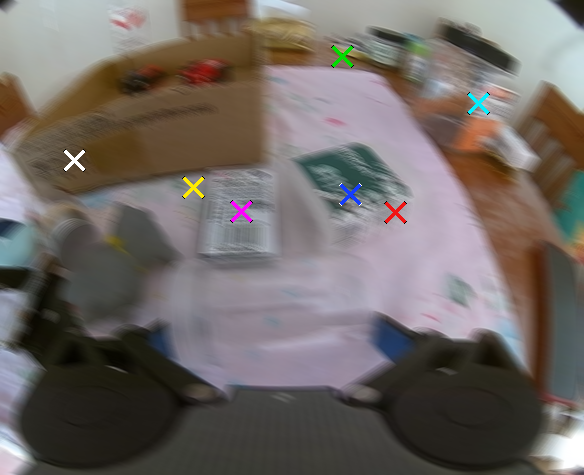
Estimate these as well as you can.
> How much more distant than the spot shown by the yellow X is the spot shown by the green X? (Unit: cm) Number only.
22.4
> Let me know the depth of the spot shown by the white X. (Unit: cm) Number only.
17.2
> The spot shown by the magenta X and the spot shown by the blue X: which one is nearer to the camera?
spot shown by the blue X
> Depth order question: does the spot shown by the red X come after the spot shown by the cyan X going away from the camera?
no
